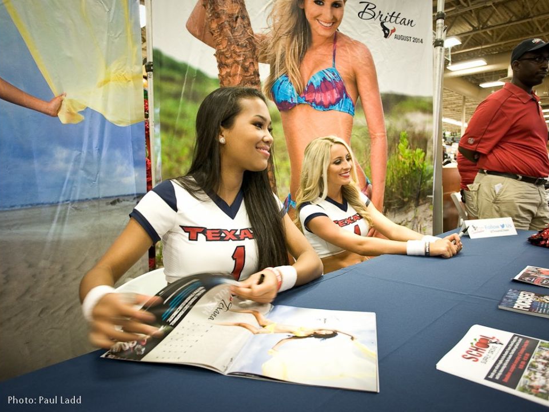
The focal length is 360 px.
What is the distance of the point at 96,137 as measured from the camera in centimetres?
177

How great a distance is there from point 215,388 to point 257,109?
1113mm

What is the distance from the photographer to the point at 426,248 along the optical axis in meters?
1.47

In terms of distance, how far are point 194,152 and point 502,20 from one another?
956 centimetres

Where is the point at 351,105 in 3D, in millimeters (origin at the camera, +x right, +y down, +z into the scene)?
(560, -722, 2587)

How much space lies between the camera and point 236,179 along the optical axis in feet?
4.94

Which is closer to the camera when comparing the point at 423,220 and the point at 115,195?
the point at 115,195

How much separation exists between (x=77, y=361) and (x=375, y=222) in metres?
1.69

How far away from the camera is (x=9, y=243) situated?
155cm

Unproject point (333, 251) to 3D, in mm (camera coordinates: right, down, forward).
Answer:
(319, 246, 1955)

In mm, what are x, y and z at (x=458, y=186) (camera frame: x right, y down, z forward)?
(2421, -259, 4596)

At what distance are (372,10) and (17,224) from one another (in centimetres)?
255

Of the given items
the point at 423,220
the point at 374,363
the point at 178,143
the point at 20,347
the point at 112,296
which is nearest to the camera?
the point at 374,363

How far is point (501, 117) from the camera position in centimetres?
232

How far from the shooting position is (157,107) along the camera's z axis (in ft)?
6.63

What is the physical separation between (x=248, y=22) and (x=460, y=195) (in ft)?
6.66

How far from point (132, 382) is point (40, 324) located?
126cm

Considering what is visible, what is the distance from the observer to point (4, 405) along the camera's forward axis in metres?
0.58

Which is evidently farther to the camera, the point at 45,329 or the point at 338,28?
the point at 338,28

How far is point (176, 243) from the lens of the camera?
1359 millimetres

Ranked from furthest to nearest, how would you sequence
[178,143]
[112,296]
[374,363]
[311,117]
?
[311,117], [178,143], [112,296], [374,363]

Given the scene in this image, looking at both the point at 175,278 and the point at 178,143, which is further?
the point at 178,143

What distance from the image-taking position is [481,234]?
1.82 m
